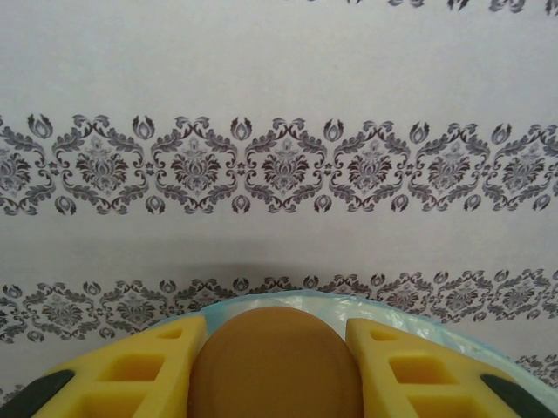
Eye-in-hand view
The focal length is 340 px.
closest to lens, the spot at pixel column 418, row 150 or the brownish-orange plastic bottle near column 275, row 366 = brownish-orange plastic bottle near column 275, row 366
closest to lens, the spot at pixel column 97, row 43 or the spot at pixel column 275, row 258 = spot at pixel column 97, row 43
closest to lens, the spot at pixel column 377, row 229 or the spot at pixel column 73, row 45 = spot at pixel column 73, row 45
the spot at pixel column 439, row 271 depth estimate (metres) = 0.303
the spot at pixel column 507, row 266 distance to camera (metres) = 0.308
